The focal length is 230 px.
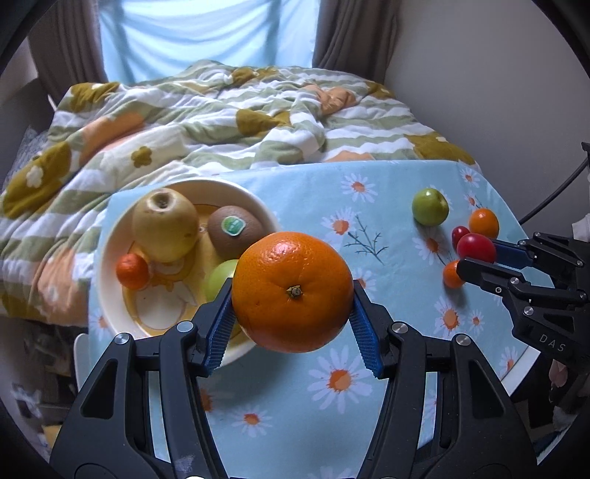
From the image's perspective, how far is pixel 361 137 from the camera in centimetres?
68.6

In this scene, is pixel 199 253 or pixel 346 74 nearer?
pixel 199 253

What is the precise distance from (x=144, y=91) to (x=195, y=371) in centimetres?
84.7

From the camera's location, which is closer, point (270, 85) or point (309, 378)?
point (309, 378)

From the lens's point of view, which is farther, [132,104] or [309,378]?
[132,104]

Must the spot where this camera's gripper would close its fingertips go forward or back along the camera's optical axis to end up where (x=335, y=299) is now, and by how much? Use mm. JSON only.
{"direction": "back", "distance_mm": 41}

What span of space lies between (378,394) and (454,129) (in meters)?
1.071

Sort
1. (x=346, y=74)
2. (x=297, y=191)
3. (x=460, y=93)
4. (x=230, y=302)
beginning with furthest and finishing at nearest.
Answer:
(x=346, y=74) > (x=460, y=93) > (x=297, y=191) > (x=230, y=302)

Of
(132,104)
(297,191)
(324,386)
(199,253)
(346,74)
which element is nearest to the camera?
(324,386)

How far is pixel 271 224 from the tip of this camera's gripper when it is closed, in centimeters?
9.5

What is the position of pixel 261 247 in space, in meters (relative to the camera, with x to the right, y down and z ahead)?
(-0.014, 0.009, 0.099)

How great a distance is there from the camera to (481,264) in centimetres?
11.6

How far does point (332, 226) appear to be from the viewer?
0.866 feet

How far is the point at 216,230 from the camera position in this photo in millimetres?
201

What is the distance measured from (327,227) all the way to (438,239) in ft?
0.541

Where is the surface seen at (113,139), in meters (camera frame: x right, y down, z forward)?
(-0.585, -0.284, 0.530)

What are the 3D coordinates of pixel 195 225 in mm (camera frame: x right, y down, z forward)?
(-92, -1, 202)

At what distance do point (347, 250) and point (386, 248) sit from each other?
5.1 centimetres

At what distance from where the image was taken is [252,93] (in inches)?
31.48

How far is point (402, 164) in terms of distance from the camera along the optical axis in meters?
0.349

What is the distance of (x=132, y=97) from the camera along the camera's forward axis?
20.70 inches

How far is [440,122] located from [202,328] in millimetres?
1191

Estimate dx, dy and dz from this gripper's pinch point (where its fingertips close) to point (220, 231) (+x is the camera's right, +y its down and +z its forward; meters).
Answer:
(-0.065, -0.029, 0.068)

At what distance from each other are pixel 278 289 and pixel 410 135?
79.8 cm

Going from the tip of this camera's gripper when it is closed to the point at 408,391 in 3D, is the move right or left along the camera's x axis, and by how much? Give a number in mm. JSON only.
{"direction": "right", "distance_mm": 33}

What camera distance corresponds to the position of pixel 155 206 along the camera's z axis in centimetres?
17.8

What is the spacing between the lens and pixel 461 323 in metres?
0.205
